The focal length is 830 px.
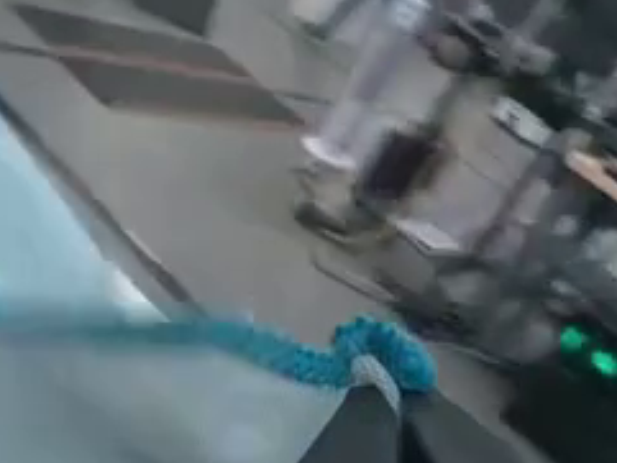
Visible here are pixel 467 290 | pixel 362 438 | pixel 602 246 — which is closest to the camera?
pixel 362 438

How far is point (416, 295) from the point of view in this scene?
11.255 feet

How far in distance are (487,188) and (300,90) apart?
55.96 inches

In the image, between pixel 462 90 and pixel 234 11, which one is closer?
pixel 462 90

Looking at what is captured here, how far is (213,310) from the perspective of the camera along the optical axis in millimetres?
2672

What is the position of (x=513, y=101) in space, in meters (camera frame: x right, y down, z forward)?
(0.813, -0.515, 3.352)

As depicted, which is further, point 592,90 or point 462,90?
point 462,90

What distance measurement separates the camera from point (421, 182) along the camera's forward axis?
3.816 m

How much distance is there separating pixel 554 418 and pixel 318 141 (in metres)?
2.007

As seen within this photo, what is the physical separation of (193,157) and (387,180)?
89.7 centimetres

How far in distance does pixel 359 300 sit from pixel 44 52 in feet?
5.996

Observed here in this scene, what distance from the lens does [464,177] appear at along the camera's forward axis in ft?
12.212

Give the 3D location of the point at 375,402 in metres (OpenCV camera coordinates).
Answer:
(0.008, 0.021, 0.099)

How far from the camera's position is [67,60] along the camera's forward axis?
380.1cm

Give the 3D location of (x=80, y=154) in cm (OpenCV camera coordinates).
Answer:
(-85.2, -28.4, 312.1)

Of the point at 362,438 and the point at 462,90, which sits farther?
the point at 462,90

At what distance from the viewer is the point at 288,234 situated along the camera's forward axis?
3401 millimetres

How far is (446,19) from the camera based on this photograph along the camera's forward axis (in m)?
3.583

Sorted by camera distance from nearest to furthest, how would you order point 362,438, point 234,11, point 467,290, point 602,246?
point 362,438
point 602,246
point 467,290
point 234,11

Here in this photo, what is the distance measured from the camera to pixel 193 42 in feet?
16.118

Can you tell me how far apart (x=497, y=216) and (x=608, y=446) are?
1.220 meters

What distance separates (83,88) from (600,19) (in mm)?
2125

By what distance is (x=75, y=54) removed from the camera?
3907 mm
